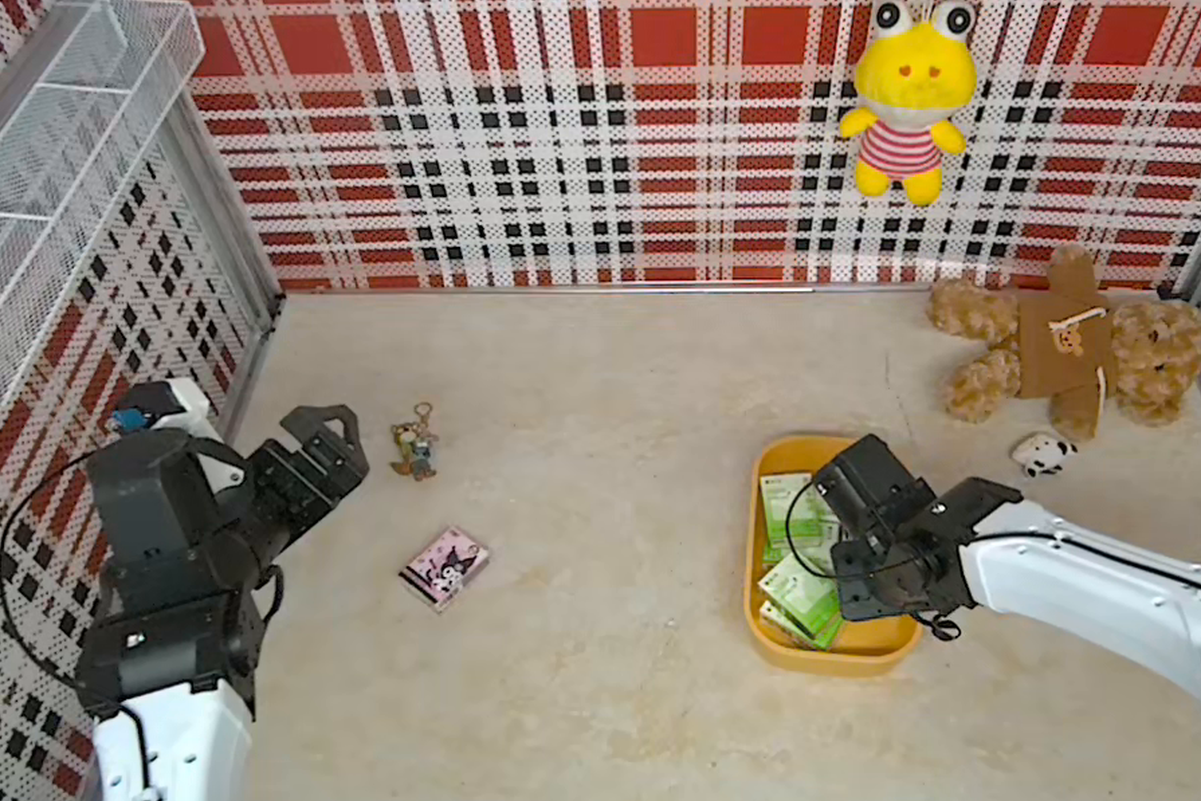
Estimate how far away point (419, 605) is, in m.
0.965
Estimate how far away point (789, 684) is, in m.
0.924
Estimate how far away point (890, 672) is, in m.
0.918
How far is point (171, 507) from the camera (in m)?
0.551
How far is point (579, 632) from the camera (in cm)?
96.1
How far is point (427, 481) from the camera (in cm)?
106.7
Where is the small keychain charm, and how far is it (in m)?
(416, 455), 1.070 m
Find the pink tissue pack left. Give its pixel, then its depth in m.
(451, 561), 0.972 m
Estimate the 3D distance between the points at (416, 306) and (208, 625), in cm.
77.9
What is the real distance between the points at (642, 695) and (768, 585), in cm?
15.5
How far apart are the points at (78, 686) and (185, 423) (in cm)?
19.9
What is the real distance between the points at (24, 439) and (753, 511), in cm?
64.7
